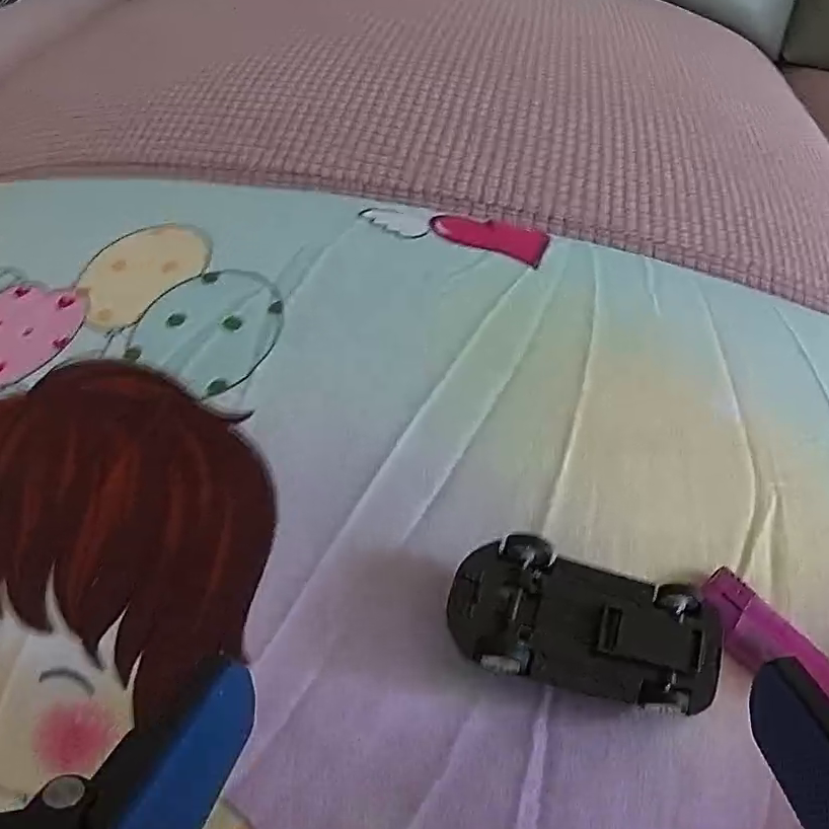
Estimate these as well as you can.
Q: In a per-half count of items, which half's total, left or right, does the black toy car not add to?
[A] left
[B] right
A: [A]
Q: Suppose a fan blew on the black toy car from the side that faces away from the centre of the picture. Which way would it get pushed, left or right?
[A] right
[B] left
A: [B]
